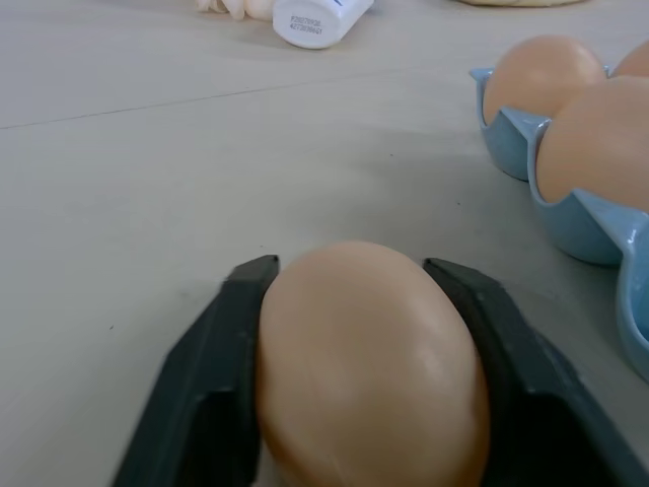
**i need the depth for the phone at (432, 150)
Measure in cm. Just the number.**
phone not visible

**what is distance of the egg at (370, 364) to the camera
Measure in cm. Just the number.**
6.1

